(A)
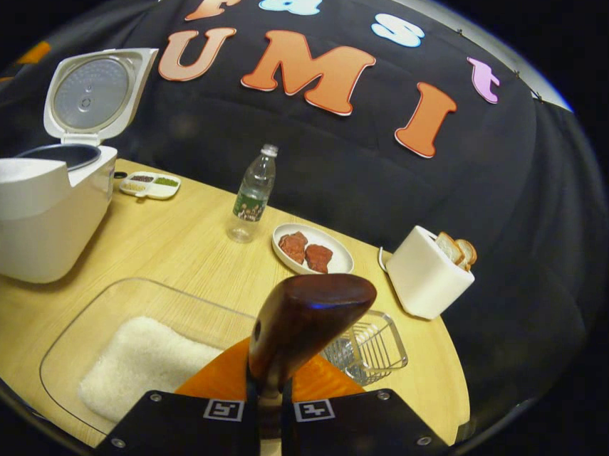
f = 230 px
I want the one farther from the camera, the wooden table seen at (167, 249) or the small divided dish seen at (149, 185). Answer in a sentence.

Of the pair the wooden table seen at (167, 249) and the small divided dish seen at (149, 185), the one farther out is the small divided dish.

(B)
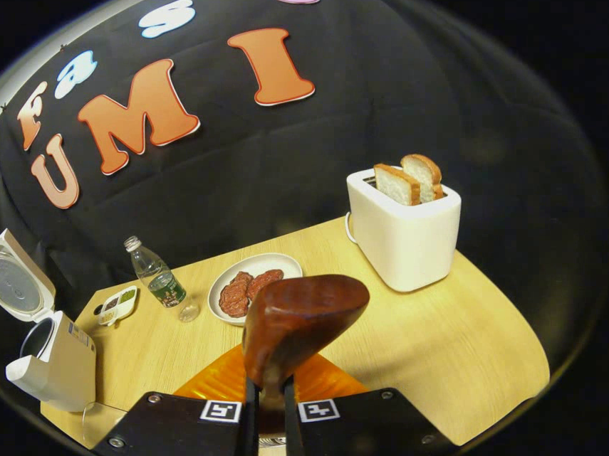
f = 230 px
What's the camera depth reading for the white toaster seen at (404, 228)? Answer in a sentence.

From the viewpoint of this photo, the white toaster seen at (404, 228) is 0.270 m away.

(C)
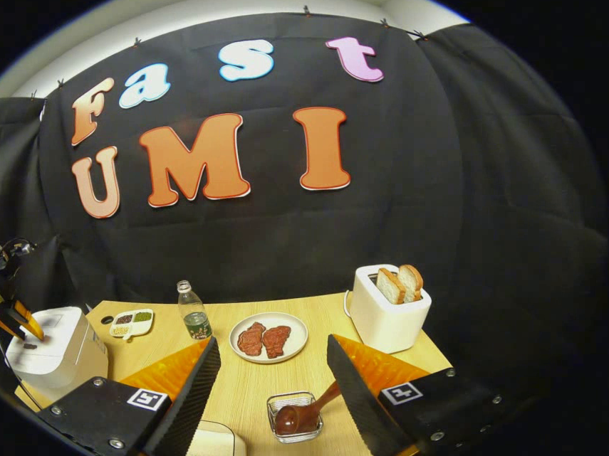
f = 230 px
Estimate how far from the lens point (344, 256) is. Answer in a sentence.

Relative to the camera, point (344, 256) sits at a depth of 0.774 m.

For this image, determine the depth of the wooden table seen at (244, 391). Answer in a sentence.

Relative to the camera, the wooden table seen at (244, 391) sits at a depth of 0.332 m.

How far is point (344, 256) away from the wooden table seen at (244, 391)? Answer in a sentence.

As the crow flies, point (344, 256) to the wooden table seen at (244, 391) is 0.567 m.

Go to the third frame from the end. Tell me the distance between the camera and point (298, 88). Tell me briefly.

The camera sees point (298, 88) at a depth of 0.580 m.

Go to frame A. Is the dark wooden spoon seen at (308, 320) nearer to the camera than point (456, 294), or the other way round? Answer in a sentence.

Between point (456, 294) and the dark wooden spoon seen at (308, 320), the one that comes first in depth is the dark wooden spoon seen at (308, 320).

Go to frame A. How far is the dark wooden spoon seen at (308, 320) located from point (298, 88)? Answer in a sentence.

Between the dark wooden spoon seen at (308, 320) and point (298, 88), the distance is 0.731 m.

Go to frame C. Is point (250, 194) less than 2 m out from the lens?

Yes.

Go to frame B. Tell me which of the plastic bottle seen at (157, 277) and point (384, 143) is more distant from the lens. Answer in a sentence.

In terms of distance to the camera, between the plastic bottle seen at (157, 277) and point (384, 143) the larger belongs to point (384, 143).

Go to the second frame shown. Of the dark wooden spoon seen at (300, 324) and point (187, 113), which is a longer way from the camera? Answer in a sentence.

Of the dark wooden spoon seen at (300, 324) and point (187, 113), the camera is farther from point (187, 113).

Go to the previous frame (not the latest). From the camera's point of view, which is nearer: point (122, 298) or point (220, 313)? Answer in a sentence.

Out of point (122, 298) and point (220, 313), closest to the camera is point (220, 313).

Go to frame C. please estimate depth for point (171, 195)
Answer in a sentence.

From where the picture was taken, point (171, 195) is about 0.652 m away.

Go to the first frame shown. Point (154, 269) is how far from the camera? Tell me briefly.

The camera is separated from point (154, 269) by 0.291 m.

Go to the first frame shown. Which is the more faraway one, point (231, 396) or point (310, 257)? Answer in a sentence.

Measured from the camera, the farther of point (231, 396) and point (310, 257) is point (310, 257).

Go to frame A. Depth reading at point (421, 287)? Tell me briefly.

From the lens, point (421, 287) is about 0.423 m away.

